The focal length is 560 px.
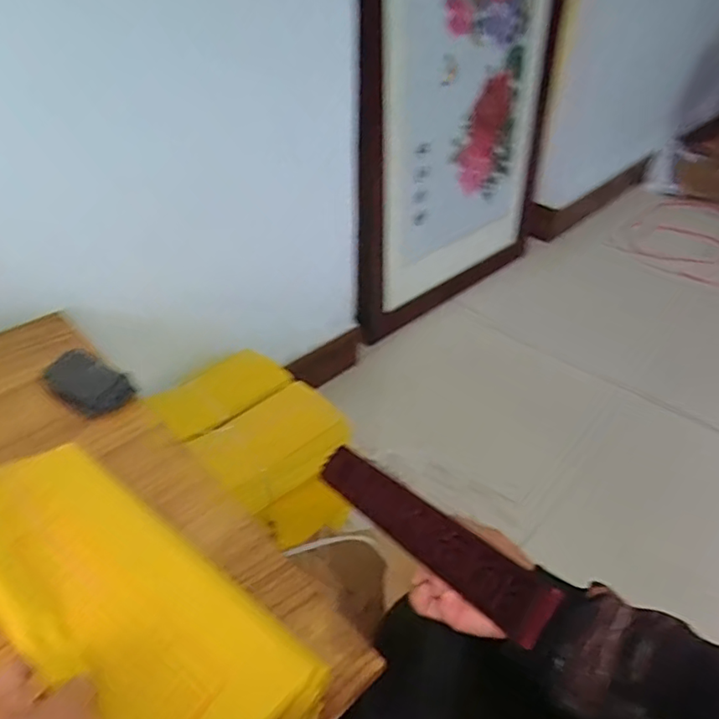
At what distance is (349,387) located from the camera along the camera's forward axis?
1442 mm

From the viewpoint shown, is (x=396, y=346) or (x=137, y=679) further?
(x=396, y=346)

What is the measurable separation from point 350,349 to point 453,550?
39.69 inches

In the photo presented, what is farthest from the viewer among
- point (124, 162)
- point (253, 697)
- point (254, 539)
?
point (124, 162)

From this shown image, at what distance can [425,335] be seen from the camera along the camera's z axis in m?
1.523

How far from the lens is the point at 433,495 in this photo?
3.851 feet

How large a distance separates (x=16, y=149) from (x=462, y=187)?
1029 millimetres

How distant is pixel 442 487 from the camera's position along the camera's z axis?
3.830 ft

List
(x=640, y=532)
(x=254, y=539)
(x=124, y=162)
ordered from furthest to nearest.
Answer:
(x=640, y=532) → (x=124, y=162) → (x=254, y=539)

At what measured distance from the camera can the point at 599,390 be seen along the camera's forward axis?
1.318 m

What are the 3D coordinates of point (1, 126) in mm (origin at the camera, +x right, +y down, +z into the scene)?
(-713, -465, 1124)

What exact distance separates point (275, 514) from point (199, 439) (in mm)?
169

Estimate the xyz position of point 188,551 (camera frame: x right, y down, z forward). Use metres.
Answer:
(-0.136, 0.152, 0.447)

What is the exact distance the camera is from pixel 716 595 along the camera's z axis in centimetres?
123.9

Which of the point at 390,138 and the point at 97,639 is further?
the point at 390,138

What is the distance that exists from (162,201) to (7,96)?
33.3 cm

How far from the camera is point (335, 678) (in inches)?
17.28

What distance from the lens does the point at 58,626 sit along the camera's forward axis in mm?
386

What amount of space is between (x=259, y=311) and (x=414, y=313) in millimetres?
414

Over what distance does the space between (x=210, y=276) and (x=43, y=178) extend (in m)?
0.392

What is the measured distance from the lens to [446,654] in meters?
0.450

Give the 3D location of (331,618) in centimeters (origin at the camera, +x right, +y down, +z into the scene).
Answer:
(-2.3, 21.4, 46.8)

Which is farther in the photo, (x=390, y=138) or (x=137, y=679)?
(x=390, y=138)
